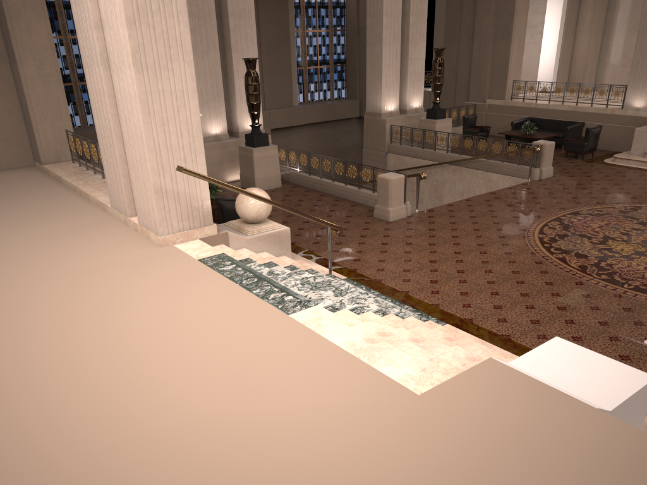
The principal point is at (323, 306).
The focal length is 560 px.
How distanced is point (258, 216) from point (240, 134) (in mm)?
7075

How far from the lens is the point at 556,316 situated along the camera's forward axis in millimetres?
6788

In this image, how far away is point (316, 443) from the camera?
10.9 ft

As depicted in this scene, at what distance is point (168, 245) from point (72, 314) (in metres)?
1.85

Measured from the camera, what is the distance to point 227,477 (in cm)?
309

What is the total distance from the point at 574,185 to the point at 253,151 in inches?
284

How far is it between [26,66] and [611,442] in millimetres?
11010

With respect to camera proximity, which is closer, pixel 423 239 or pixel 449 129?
pixel 423 239

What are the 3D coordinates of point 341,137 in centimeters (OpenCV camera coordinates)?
(79, -740, 2444)

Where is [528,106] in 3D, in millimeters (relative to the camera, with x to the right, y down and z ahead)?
(6478, -6321, 17589)

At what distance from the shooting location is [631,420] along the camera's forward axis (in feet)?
13.5

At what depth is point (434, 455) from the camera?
321cm

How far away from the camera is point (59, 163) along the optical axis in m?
10.8

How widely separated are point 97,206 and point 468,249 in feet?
19.0

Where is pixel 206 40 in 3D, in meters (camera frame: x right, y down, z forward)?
(-2.62, -5.99, 12.52)

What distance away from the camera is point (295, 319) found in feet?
15.7

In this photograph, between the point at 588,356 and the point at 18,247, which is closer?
the point at 588,356

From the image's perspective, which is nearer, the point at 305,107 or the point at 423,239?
the point at 423,239

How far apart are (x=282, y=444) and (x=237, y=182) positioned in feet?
36.8

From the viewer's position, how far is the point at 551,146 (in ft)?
42.2

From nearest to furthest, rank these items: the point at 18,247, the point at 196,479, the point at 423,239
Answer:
1. the point at 196,479
2. the point at 18,247
3. the point at 423,239

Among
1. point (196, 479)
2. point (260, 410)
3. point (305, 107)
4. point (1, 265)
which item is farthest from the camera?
point (305, 107)

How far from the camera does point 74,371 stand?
414cm
